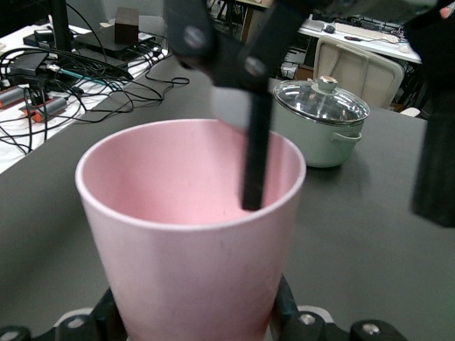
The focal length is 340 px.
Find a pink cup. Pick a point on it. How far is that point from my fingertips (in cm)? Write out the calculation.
Where the fingertips would meet: pixel (201, 302), depth: about 16.4 cm
Pink cup: pixel (194, 262), depth: about 8.6 cm
Forward = object depth - fingertip depth = 8.6 - 16.4 = -7.8 cm
Right of the fingertips: about 0.3 cm
Down from the fingertips: about -4.0 cm
Total distance = sqrt(forward^2 + right^2 + down^2) = sqrt((-7.8)^2 + 0.3^2 + (-4.0)^2) = 8.8 cm
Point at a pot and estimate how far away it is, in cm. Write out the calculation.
Location: (317, 114)
Opposite edges: (276, 87), (354, 147)
Apparent size = sqrt((354 - 276)^2 + (147 - 87)^2) = 98 px
True size: about 23.6 cm
Depth = focal length * true size / apparent size = 340 * 23.6 / 98 = 81.9 cm
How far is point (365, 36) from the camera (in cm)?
223.1
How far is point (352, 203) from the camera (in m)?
0.76
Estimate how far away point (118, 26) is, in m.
1.14
